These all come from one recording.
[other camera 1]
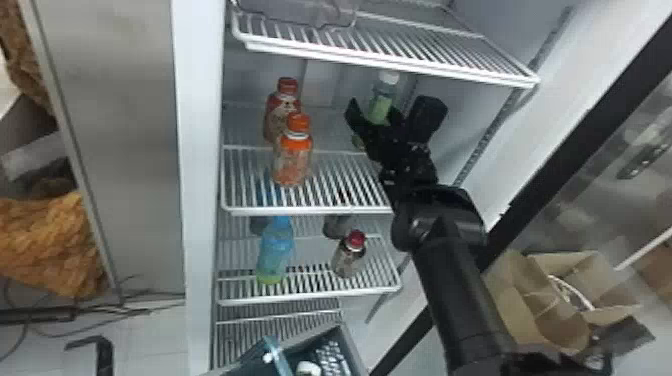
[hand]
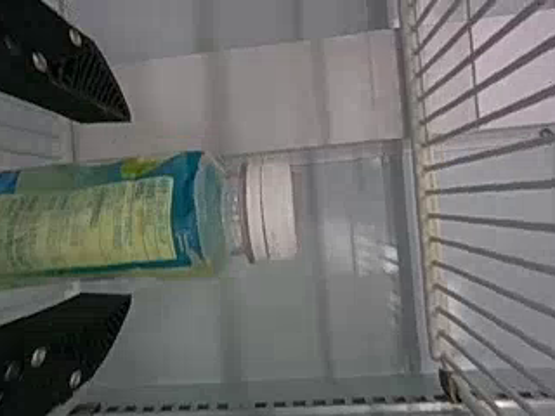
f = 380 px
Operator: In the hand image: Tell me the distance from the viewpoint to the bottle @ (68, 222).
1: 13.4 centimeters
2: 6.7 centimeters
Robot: 1: 13.4 centimeters
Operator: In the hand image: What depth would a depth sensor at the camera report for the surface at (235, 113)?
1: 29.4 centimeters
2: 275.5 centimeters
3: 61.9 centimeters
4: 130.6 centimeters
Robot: 1: 29.4 centimeters
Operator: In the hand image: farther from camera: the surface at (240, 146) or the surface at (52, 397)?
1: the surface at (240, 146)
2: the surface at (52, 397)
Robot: 1: the surface at (240, 146)
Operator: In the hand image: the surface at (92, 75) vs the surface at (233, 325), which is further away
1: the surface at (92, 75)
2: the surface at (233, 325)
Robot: 2: the surface at (233, 325)
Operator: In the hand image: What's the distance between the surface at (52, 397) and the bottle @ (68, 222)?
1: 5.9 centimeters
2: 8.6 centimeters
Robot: 1: 5.9 centimeters
